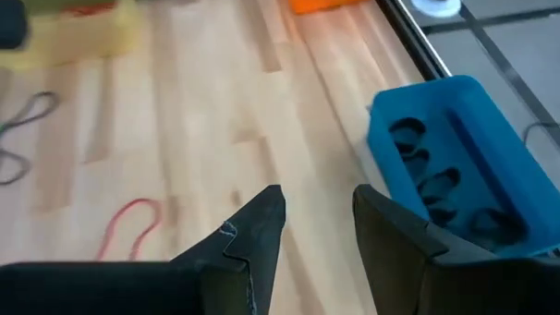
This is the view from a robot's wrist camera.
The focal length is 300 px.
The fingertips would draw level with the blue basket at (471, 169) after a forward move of 21.6 centimeters.
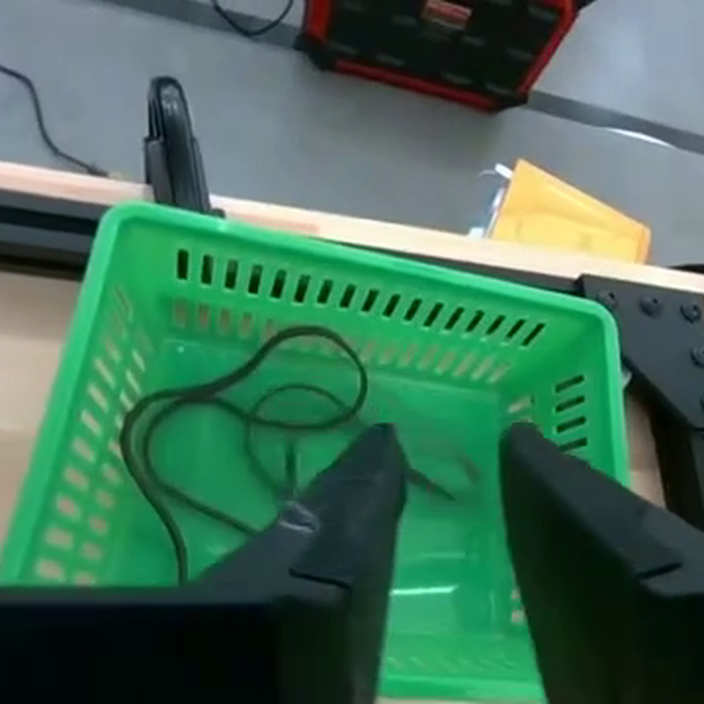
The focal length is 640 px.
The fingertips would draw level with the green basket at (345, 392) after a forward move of 10.8 centimeters.
